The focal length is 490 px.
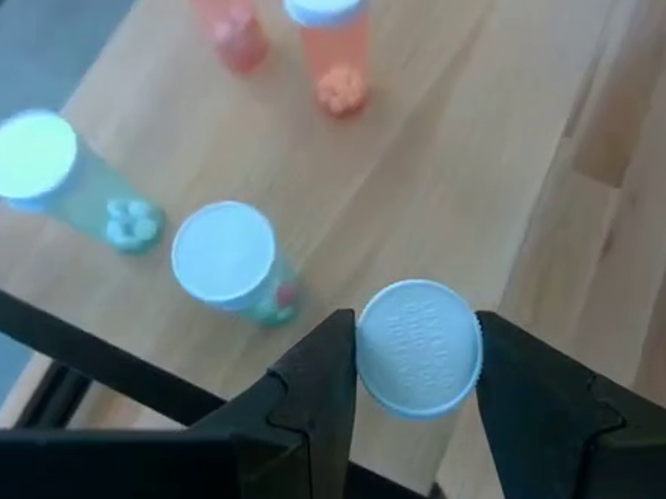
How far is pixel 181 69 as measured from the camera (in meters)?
0.21

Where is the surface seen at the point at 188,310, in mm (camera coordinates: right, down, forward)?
(-52, 22, 184)

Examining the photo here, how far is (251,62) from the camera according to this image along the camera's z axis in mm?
208

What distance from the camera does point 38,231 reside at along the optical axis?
198mm

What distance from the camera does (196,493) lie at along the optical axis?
0.04 metres

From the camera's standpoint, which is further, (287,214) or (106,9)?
(106,9)

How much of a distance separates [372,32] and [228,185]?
0.09m

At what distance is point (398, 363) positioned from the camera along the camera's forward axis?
0.09m

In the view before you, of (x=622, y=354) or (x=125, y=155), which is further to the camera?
(x=622, y=354)

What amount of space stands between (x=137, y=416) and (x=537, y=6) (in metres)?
0.31

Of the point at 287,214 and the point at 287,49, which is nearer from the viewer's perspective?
the point at 287,214

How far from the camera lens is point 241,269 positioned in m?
0.13

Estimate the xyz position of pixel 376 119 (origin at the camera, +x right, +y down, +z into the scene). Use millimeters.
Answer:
(18, -53, 199)

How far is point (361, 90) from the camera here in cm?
19.4

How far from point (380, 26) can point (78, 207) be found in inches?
5.52

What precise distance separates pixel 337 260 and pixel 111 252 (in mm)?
85

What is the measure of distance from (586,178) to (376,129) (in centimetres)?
20.8

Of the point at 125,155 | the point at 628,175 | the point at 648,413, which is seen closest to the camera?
the point at 648,413

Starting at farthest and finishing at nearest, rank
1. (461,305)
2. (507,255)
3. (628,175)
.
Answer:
(628,175)
(507,255)
(461,305)

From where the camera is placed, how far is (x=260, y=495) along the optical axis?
3.8 cm

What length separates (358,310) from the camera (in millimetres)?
178

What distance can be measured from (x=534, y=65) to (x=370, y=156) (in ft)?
0.26

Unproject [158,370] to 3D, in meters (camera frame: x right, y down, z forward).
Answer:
(-0.050, 0.035, 0.147)
